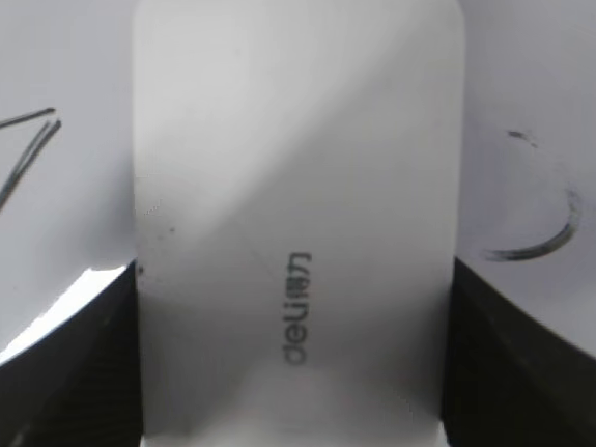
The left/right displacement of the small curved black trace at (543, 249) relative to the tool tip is 0.071 meters to the right.
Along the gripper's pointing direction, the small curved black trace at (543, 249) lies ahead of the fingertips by 0.021 meters.
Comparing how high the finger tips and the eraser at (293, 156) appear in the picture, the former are lower.
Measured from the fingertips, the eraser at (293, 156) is 0.039 meters away.
